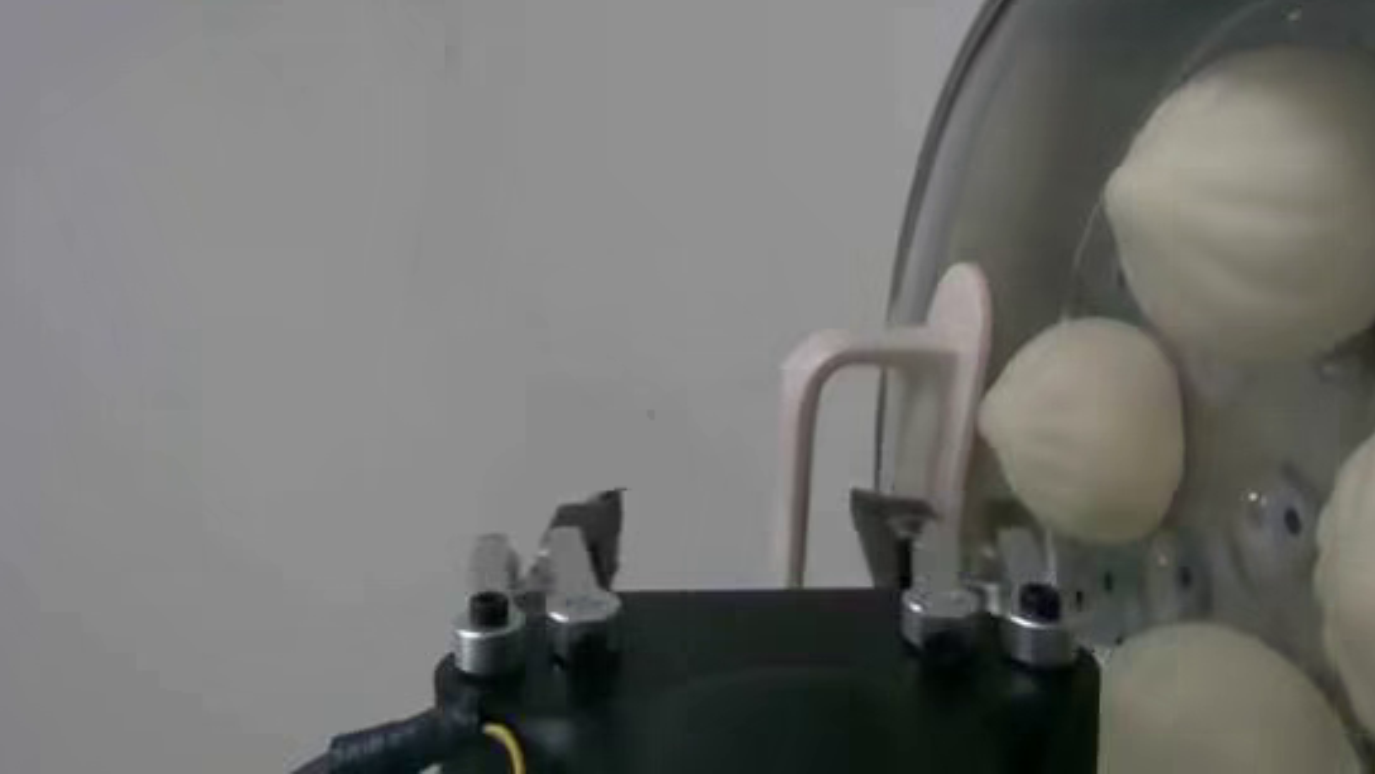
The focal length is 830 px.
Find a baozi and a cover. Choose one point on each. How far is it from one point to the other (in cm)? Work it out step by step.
Baozi: at (1265, 168), depth ≈ 18.1 cm
Cover: at (1067, 173), depth ≈ 29.1 cm
Offset across the image ≈ 1.9 cm
Depth offset = 29.1 − 18.1 = 11.0 cm
Straight-line distance = √(offset across the image² + depth offset²) = √(1.9² + 11.0²) = 11.2 cm
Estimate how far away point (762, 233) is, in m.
0.533
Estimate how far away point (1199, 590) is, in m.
0.248
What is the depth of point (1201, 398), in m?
0.252
